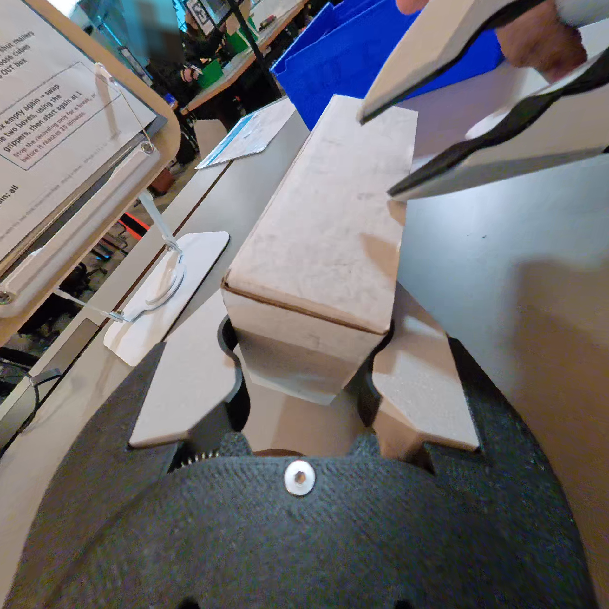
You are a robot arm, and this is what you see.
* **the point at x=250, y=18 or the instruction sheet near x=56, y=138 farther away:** the point at x=250, y=18
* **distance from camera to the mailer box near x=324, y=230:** 88 mm
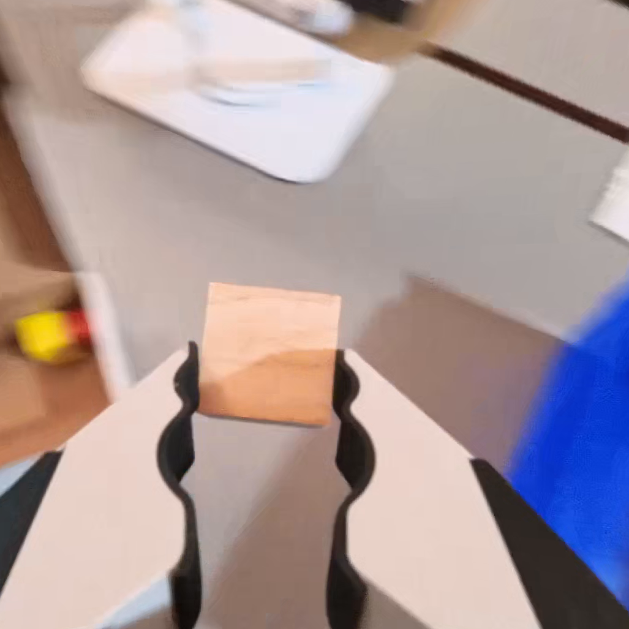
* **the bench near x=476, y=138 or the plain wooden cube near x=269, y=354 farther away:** the bench
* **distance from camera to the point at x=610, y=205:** 460 mm
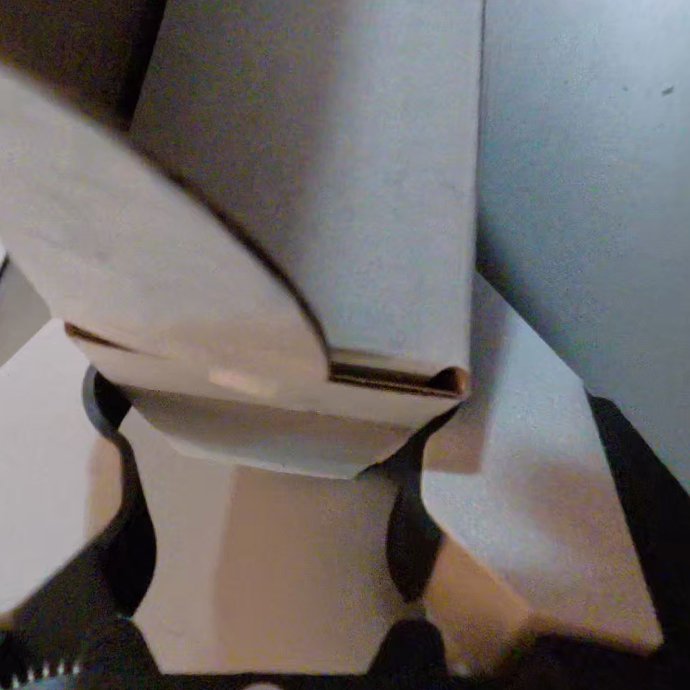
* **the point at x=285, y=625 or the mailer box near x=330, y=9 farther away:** the point at x=285, y=625
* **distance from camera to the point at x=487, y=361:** 103 mm
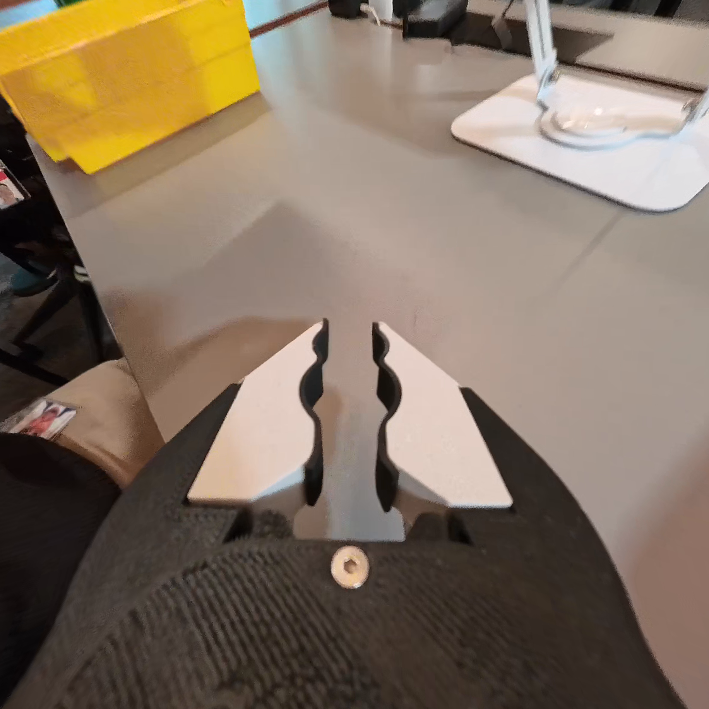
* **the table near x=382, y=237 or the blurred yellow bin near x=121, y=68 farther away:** the blurred yellow bin
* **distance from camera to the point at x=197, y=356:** 227 mm
